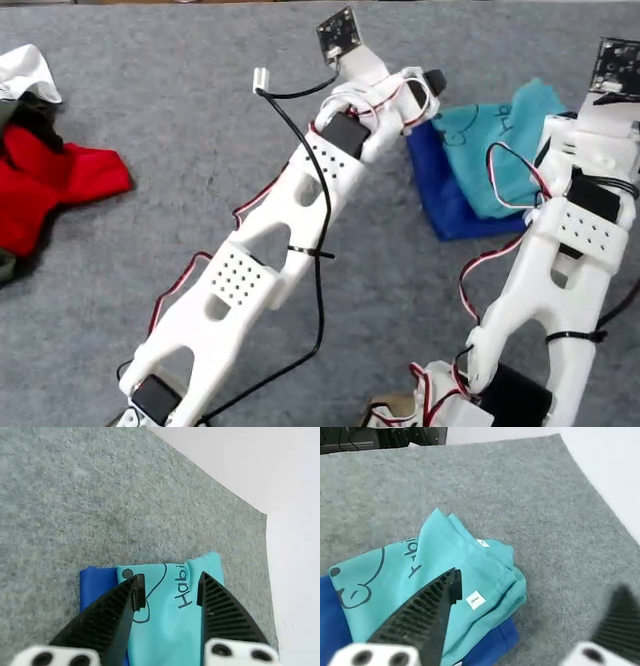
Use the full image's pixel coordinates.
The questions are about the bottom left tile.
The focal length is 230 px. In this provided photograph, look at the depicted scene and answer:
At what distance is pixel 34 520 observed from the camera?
185 mm

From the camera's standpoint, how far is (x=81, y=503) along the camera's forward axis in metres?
0.22

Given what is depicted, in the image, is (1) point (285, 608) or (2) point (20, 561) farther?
(1) point (285, 608)

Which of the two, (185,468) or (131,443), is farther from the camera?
(185,468)

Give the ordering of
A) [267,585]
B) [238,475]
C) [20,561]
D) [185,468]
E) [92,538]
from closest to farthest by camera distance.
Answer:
[20,561]
[92,538]
[185,468]
[267,585]
[238,475]

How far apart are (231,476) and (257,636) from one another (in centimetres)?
49.3

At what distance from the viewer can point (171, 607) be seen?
0.21 meters

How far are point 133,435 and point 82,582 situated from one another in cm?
20.9

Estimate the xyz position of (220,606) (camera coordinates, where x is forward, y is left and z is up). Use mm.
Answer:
(99, -29, -27)

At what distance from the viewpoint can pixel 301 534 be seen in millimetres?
449

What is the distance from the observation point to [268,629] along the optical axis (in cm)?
37.4

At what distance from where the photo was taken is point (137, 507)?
265 mm

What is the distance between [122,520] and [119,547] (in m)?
0.03

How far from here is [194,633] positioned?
218 mm

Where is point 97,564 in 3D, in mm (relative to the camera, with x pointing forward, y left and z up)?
(210, 53, -19)

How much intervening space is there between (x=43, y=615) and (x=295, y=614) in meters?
0.47

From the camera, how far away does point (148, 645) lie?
0.612 ft
